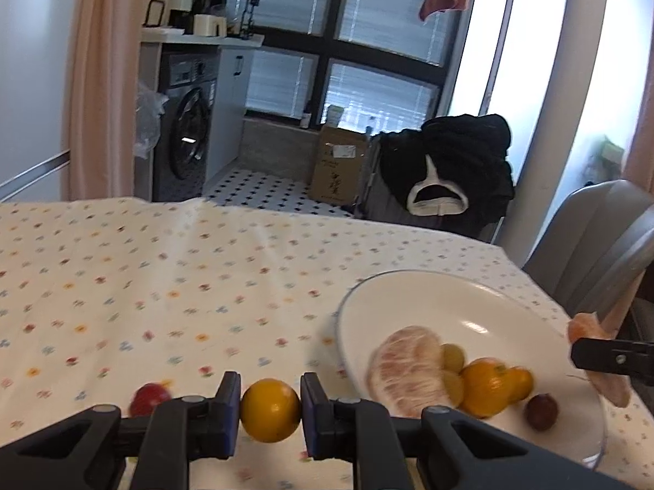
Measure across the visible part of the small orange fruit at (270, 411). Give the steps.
True size: about 2.2 cm
Endpoints: (270, 378), (270, 443)
Apparent size = 443 - 378 = 65 px
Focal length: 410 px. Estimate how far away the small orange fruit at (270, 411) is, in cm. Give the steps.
Depth = focal length * true size / apparent size = 410 * 2.2 / 65 = 13.9 cm
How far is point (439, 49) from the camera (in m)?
2.164
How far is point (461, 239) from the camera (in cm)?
50.2
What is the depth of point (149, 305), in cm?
27.3
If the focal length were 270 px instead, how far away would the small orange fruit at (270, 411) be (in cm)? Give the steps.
Depth = focal length * true size / apparent size = 270 * 2.2 / 65 = 9.1 cm
